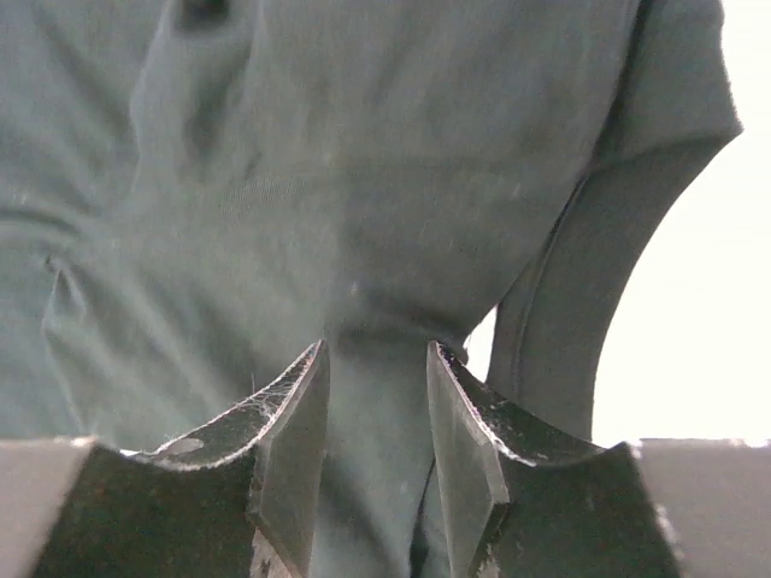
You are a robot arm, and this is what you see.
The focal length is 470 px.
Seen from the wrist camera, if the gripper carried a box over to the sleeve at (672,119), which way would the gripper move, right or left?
right

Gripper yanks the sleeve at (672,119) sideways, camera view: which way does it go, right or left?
left

